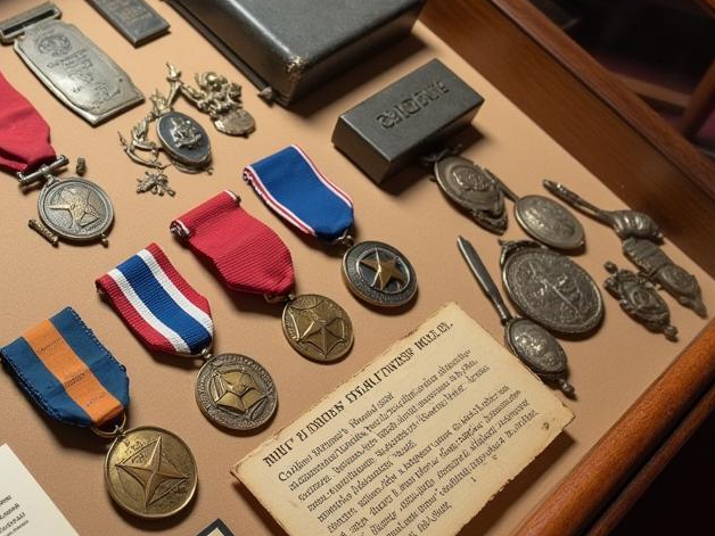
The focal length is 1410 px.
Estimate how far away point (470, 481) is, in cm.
55.3
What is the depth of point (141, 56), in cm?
67.4
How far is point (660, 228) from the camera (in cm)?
67.1
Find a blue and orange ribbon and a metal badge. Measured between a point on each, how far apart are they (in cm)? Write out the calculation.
Blue and orange ribbon: pixel (68, 372), depth ≈ 55.5 cm
Metal badge: pixel (523, 331), depth ≈ 60.9 cm
Gap in the image plane ≈ 19.0 cm
Depth gap = 60.9 - 55.5 = 5.4 cm
Straight-line distance = √(gap in the image plane² + depth gap²) = √(19.0² + 5.4²) = 19.8 cm
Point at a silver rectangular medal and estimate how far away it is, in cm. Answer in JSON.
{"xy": [70, 64], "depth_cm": 65.3}
